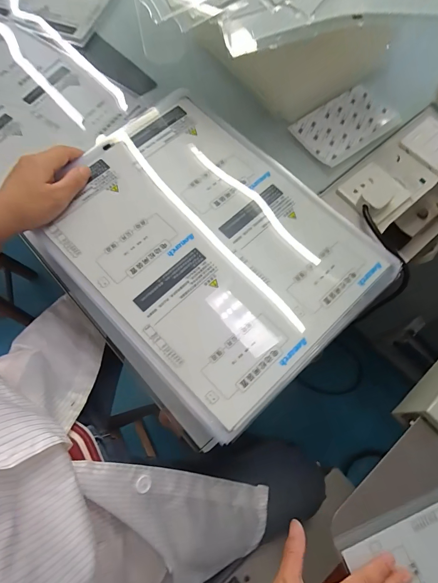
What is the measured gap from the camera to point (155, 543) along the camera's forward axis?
1.085ft

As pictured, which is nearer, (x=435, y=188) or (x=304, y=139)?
(x=435, y=188)

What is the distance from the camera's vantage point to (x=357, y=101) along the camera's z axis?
581mm

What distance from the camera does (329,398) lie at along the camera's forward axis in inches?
45.00

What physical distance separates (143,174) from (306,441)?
1065 mm

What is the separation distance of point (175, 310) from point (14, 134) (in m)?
0.45

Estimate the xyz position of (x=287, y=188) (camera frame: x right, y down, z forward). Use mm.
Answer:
(87, -126, 411)

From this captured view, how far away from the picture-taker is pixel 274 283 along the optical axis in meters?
0.36

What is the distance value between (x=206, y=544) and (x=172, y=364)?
0.923ft

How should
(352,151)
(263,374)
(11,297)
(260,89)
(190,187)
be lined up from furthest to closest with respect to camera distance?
(11,297) → (352,151) → (260,89) → (190,187) → (263,374)

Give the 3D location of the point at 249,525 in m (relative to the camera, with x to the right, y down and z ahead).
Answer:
(0.044, 0.344, 0.406)

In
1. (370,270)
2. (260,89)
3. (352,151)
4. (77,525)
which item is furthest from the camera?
(352,151)

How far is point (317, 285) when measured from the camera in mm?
362

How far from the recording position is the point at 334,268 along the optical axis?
0.37m

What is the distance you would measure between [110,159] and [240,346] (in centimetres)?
29.7

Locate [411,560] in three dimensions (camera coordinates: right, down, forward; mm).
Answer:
(205, 288, 290)

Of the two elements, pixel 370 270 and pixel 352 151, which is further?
pixel 352 151

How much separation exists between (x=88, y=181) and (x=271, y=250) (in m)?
0.25

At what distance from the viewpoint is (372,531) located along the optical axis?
0.980 ft

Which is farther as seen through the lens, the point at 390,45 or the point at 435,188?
the point at 390,45

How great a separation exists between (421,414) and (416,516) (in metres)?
0.11

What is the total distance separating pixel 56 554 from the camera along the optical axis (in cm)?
20.3

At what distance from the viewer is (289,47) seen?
1.311 ft
